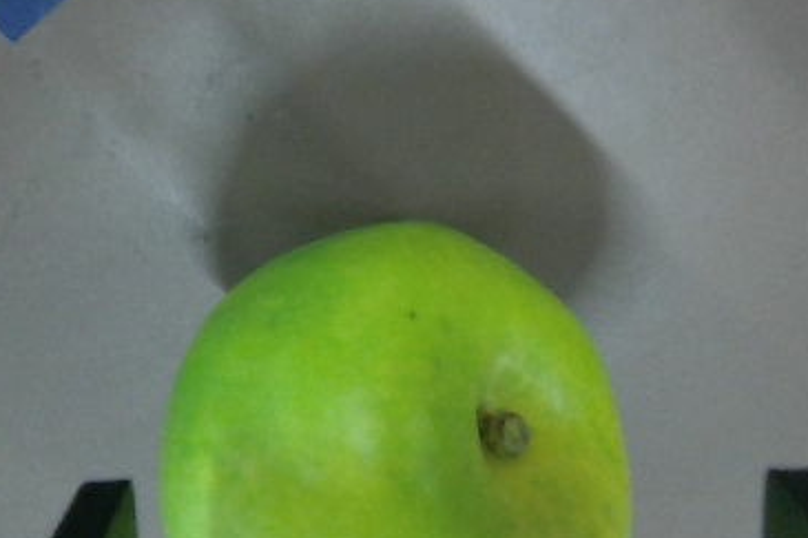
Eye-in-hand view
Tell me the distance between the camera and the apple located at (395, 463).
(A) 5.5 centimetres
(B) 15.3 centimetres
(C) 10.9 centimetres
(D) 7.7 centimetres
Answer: B
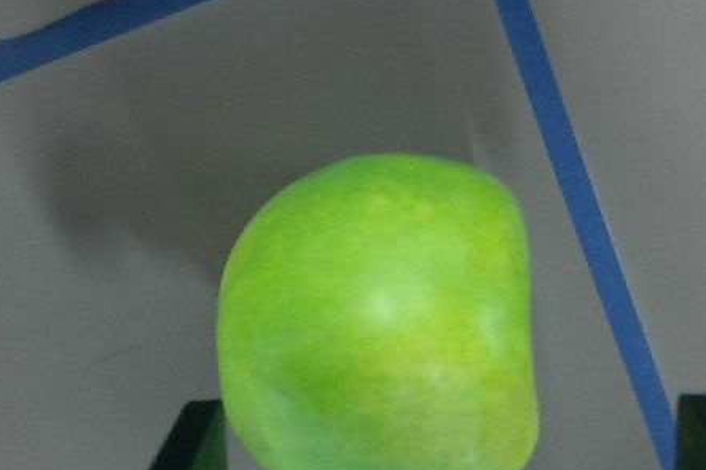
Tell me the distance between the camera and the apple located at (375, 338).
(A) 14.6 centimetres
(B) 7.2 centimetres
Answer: A
